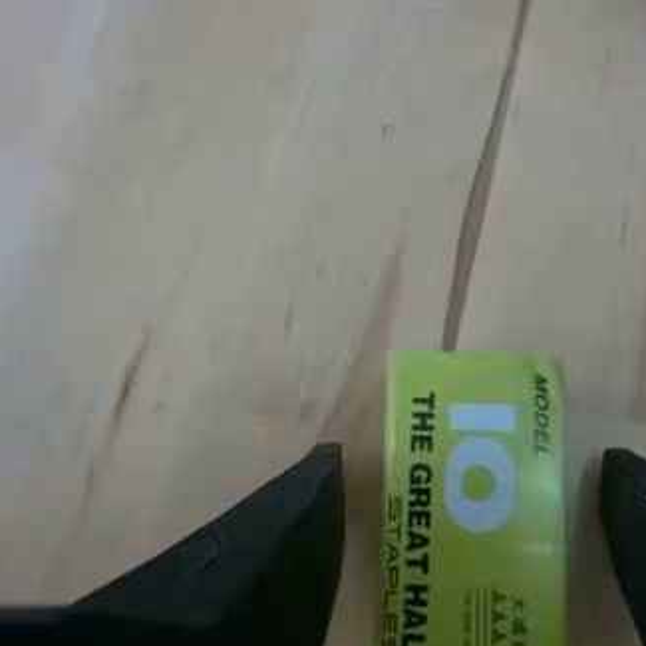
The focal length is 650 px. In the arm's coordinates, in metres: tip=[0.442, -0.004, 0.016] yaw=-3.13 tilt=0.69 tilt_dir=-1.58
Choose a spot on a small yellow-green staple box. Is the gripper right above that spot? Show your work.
Small yellow-green staple box: at (472, 527)
Where the gripper would land: (476, 476)
Gap right in the picture: about -0.002 m
Gap up in the picture: about -0.009 m
Picture right, in the arm's axes = (cos(yaw), sin(yaw)) = (cos(-3.13), sin(-3.13)) = (-1.000, -0.012)
Picture up, in the arm's axes = (-sin(yaw), cos(yaw)) = (0.012, -1.000)
Move = gap right * picture right + gap up * picture up = -0.002 * (-1.000, -0.012) + (-0.009) * (0.012, -1.000) = (0.002, 0.009) m
Goal = tip + move = (0.442, -0.004) + (0.002, 0.009) = (0.444, 0.005) m
Distance to move = sqrt(0.002^2 + 0.009^2) = 0.009 m
Lined up (within 0.02 m)? 0.009 < 0.02, so yes
